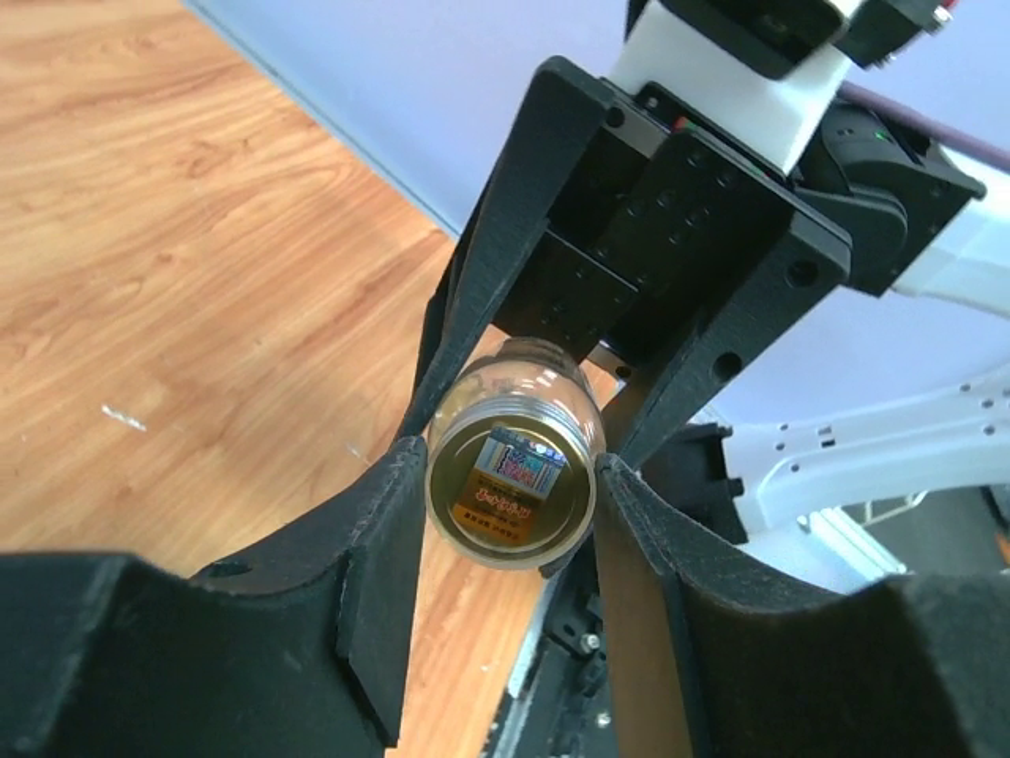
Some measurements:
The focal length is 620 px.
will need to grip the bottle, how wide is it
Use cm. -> About 3.8 centimeters.
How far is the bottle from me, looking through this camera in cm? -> About 13.7 centimeters.
